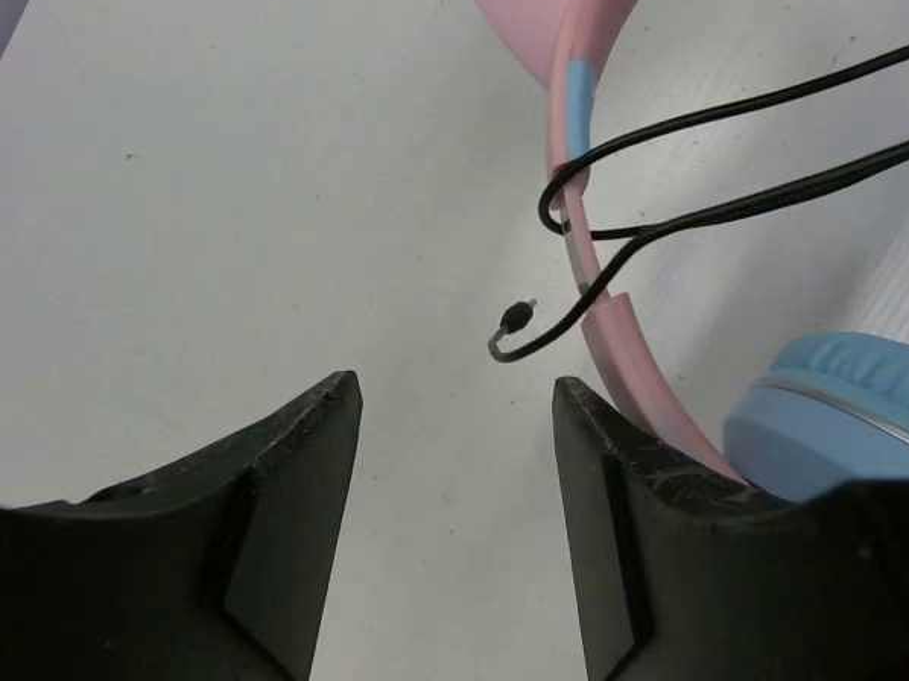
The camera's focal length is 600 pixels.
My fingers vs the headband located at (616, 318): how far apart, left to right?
32 mm to the right
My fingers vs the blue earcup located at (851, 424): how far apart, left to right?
72 mm to the right
